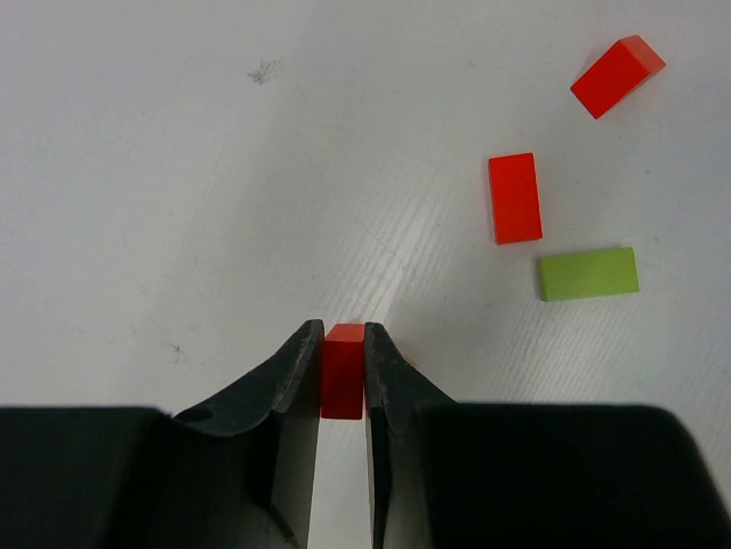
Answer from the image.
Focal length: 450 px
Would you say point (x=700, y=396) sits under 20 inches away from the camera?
Yep

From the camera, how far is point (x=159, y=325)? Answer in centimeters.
Roughly 30.4 centimeters from the viewpoint.

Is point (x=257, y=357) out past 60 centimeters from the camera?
Nope

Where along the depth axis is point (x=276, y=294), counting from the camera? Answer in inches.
Around 11.4 inches.

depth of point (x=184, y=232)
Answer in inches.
The depth is 11.9 inches.

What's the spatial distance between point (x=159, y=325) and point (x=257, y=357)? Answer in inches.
That's roughly 2.9 inches.

